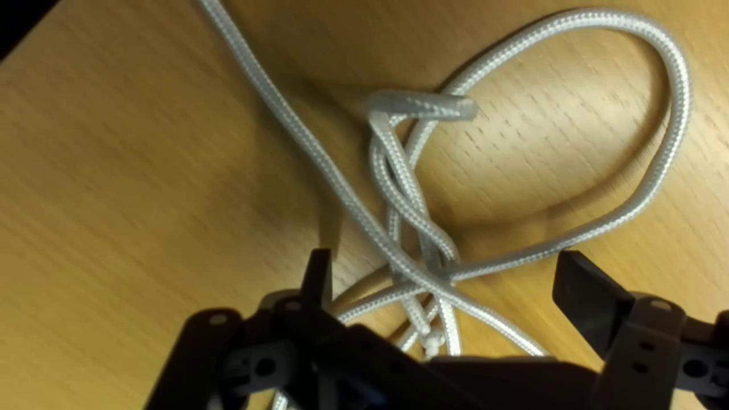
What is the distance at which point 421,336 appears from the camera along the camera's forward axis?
19.5 cm

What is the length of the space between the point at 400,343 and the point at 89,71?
17.2cm

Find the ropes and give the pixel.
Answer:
(364,218)

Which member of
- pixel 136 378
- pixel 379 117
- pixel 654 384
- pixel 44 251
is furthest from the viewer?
pixel 136 378

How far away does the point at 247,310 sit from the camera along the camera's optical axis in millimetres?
192

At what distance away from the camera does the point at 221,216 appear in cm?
17.8

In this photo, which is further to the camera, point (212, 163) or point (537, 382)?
point (212, 163)

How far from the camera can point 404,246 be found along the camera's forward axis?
7.27 inches

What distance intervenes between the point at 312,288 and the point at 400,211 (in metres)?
0.059

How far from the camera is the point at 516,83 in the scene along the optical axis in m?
0.163

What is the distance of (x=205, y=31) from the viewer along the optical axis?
0.155 metres

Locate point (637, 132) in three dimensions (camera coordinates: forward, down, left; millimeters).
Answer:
(170, -30, -110)

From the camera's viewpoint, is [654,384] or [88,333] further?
[88,333]

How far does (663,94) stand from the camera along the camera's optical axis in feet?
0.544

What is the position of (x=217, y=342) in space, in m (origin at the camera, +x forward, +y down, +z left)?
(0.099, 0.032, 0.035)

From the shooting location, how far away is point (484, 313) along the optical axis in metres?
0.186

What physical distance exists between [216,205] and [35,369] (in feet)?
0.407

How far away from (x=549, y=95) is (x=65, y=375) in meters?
0.252
